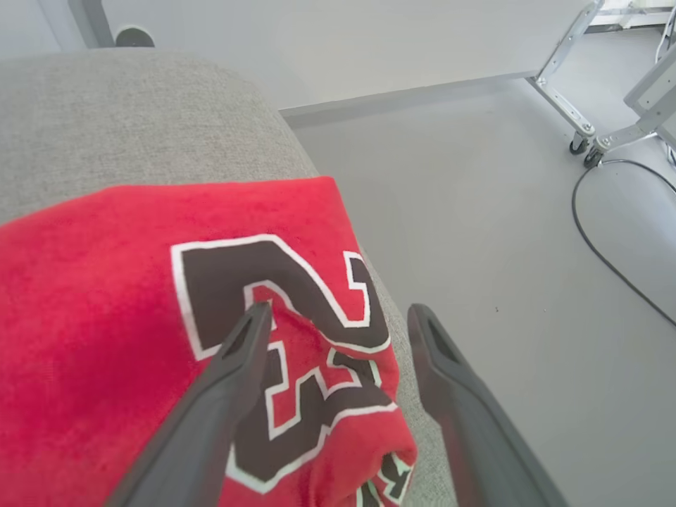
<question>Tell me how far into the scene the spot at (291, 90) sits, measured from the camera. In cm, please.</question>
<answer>56.8 cm.</answer>
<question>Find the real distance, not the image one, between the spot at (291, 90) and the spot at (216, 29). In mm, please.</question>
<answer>144 mm.</answer>
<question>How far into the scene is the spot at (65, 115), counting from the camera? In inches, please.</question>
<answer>8.6 in.</answer>
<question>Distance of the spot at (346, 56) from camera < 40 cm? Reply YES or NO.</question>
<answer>NO.</answer>
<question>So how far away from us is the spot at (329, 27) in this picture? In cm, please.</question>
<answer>51.8 cm.</answer>
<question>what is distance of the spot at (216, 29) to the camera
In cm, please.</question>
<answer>44.9 cm.</answer>
